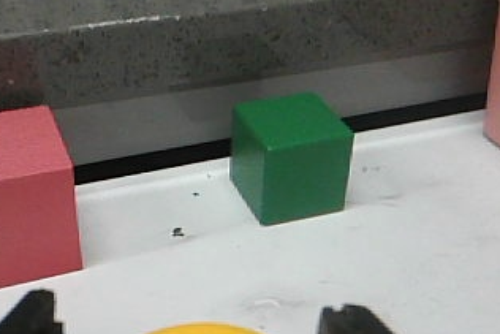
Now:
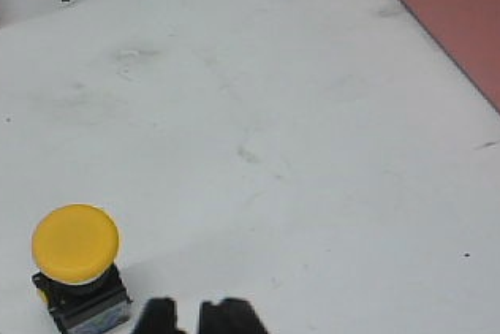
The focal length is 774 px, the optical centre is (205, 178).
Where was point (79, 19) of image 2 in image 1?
[196, 258]
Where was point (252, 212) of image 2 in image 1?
out of view
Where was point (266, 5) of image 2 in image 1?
[449, 249]
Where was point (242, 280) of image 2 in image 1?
out of view
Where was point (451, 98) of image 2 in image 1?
out of view
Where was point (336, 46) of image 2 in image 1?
out of view
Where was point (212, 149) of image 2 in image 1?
out of view
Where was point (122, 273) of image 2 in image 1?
out of view
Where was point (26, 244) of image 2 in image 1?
out of view
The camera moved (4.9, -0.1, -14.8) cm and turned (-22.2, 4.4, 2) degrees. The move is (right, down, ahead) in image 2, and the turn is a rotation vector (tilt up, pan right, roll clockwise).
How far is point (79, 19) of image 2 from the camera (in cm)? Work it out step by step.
In image 1: (196, 258)
Lens distortion: small
Corrected for the turn = (196, 258) rotated by (22.2, -4.4, -2) degrees = (132, -47)
Disparity in y = -47 - 19 = -66 px
Pixels from centre = -47 - 178 = -225 px
Depth = (focal length × move down - pixels from centre × move ahead) / disparity = (774 × (-0.1) - (-225) × (-14.8)) / (-66) = (-77.4 - 3330) / (-66) = -3407.4 / (-66) = 51.6 cm
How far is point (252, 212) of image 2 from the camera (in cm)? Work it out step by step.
In image 1: out of view, so can't triangulate
Depth by eye ≈ 43.7 cm
